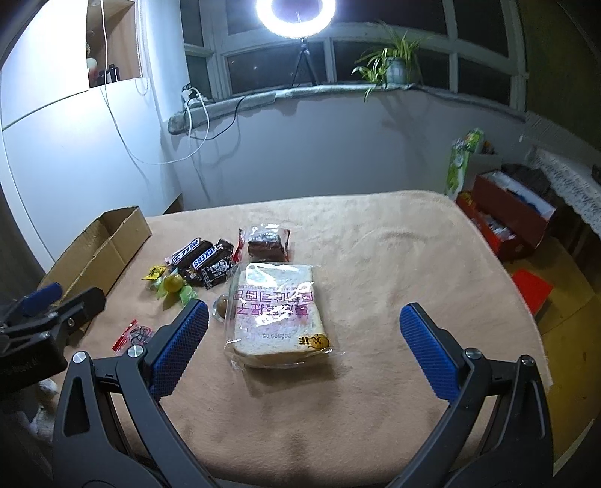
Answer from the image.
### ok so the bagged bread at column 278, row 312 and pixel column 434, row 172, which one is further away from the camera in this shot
pixel column 434, row 172

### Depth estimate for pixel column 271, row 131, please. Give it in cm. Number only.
71.9

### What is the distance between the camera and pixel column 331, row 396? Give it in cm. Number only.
15.7

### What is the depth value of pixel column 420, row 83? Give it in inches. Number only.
22.4

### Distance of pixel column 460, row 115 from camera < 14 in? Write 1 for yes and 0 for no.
0

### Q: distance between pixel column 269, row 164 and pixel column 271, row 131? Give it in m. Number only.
0.119

